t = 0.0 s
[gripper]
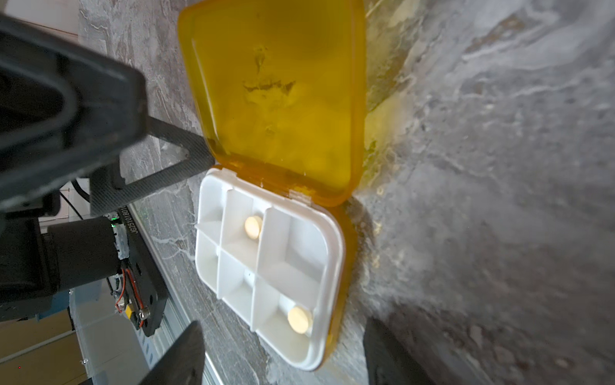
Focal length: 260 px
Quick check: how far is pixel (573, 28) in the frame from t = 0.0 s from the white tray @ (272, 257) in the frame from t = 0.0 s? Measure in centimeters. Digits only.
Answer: 11.4
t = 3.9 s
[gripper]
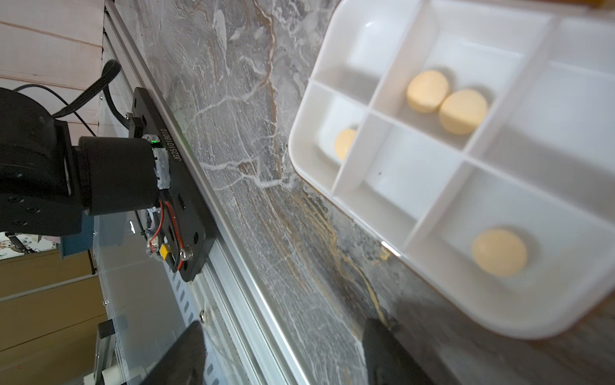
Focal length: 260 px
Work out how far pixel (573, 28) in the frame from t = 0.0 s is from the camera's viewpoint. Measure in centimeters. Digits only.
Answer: 6.5
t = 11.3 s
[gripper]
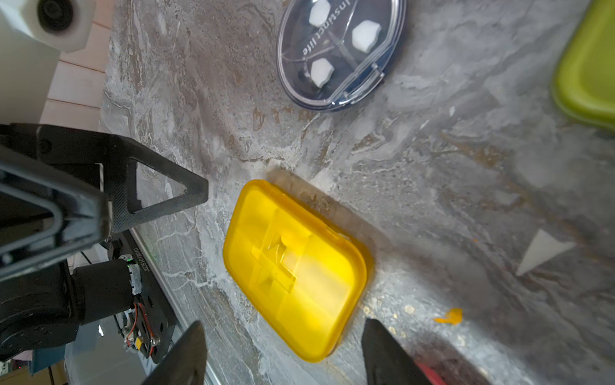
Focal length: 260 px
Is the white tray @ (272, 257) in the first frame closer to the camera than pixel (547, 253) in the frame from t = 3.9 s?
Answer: No
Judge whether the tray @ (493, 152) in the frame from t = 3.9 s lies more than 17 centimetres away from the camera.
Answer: No
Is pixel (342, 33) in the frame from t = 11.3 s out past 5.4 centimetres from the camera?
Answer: Yes
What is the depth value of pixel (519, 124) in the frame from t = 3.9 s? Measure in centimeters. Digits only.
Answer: 7.4
